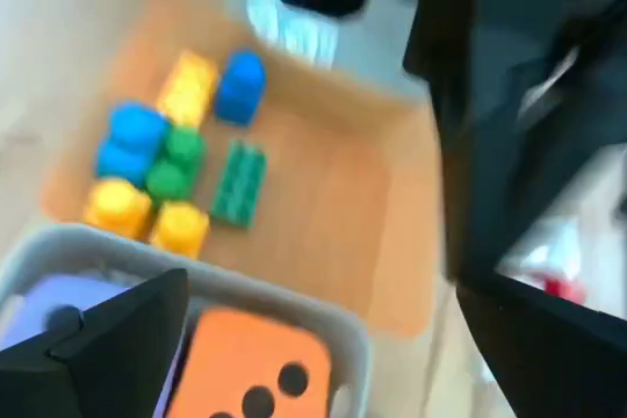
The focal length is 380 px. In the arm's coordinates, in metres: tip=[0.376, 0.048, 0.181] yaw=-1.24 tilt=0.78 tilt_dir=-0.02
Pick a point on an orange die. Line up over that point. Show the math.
Orange die: at (249, 373)
Spot straight below the gripper: (249, 312)
Offset right in the image ≈ 0.001 m
Offset up in the image ≈ -0.029 m
Image right, in the arm's axes = (cos(yaw), sin(yaw)) = (cos(-1.24), sin(-1.24)) = (0.325, -0.946)
Image up, in the arm's axes = (-sin(yaw), cos(yaw)) = (0.946, 0.325)
Move = offset right * image right + offset up * image up = 0.001 * (0.325, -0.946) + (-0.029) * (0.946, 0.325) = (-0.027, -0.010) m
Goal = tip + move = (0.376, 0.048) + (-0.027, -0.010) = (0.349, 0.038) m
Distance to move = sqrt((-0.027)^2 + (-0.010)^2) = 0.029 m
Already lined up (within 0.02 m)? 0.029 >= 0.02, so no
